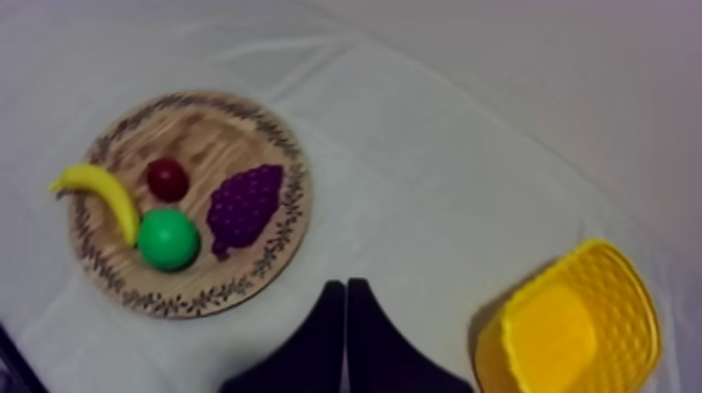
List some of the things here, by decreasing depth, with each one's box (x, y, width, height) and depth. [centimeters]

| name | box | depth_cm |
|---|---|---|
| round wooden plate | [69, 91, 242, 227] | 48.2 |
| yellow plastic basket | [475, 239, 186, 154] | 45.0 |
| red plastic fruit | [146, 158, 43, 45] | 40.7 |
| purple grape bunch | [207, 165, 76, 95] | 39.6 |
| yellow banana | [49, 164, 91, 82] | 39.0 |
| green ball | [137, 208, 63, 64] | 36.1 |

